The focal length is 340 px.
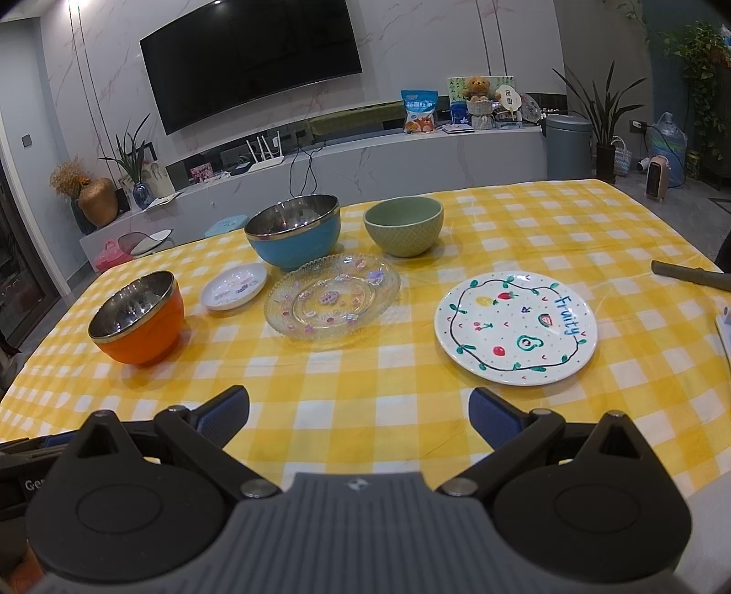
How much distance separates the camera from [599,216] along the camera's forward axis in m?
0.41

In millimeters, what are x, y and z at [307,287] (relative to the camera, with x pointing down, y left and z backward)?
(-21, 59, -388)

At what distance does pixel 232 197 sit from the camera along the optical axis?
5.516ft

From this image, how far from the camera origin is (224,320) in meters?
0.38

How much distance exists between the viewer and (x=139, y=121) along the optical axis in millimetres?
1563

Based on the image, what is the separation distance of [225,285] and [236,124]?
1644 mm

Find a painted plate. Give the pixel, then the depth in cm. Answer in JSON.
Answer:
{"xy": [516, 327], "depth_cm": 26.7}

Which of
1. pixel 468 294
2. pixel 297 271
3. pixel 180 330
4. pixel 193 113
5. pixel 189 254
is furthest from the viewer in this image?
pixel 193 113

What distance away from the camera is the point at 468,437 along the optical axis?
210 millimetres

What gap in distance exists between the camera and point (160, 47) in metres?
1.22

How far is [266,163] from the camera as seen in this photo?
5.432 feet

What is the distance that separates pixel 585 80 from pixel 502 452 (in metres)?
2.12

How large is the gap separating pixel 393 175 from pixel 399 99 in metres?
0.45

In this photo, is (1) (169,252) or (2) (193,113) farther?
(2) (193,113)

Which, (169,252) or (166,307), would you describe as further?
(169,252)

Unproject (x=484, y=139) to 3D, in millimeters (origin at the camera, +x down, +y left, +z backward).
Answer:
(-791, -595, -1421)

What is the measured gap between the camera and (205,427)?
9.6cm

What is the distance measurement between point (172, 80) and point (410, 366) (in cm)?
199.0
